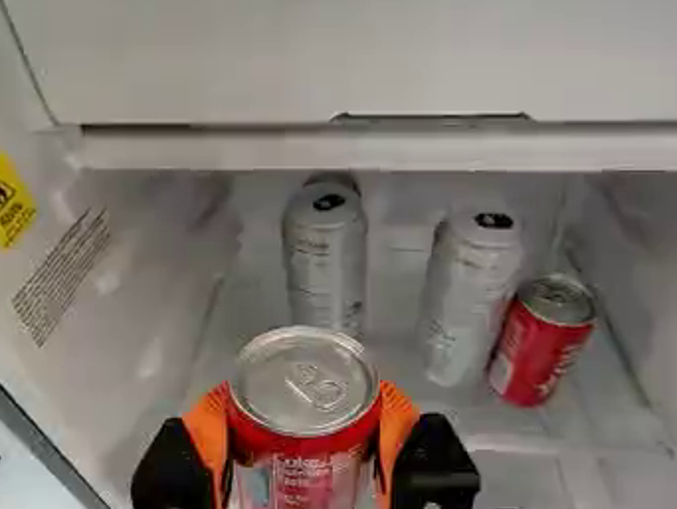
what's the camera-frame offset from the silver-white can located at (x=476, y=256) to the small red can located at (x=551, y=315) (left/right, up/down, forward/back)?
6.1 centimetres right / 3.9 centimetres down / 2.1 centimetres forward
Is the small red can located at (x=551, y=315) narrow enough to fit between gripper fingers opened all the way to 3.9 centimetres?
No
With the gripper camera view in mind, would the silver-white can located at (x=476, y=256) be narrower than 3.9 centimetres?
No
